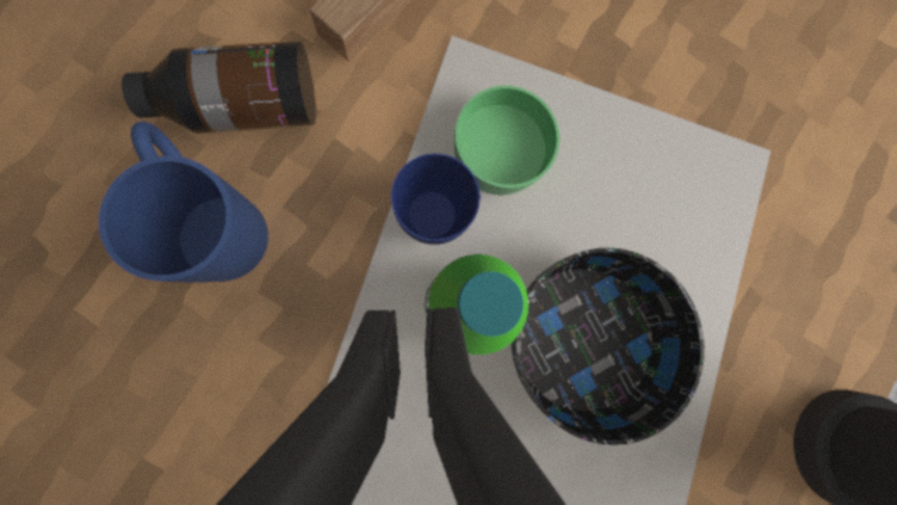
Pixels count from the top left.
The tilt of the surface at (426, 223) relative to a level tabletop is 0°.
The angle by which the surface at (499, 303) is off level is 0°.
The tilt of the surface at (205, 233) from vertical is 90°.
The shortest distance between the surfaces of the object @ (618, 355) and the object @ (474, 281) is 0.2 inches.
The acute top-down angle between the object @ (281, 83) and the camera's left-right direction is 6°.
